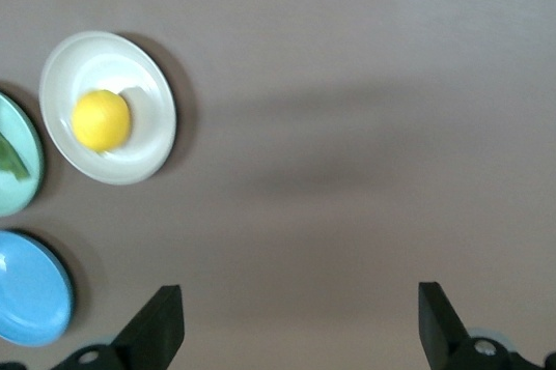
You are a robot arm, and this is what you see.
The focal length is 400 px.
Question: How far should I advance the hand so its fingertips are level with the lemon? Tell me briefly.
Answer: That'd be 0.33 m.

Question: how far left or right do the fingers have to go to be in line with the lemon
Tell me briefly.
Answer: 0.26 m left.

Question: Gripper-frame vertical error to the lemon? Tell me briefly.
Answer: Roughly 0.05 m up.

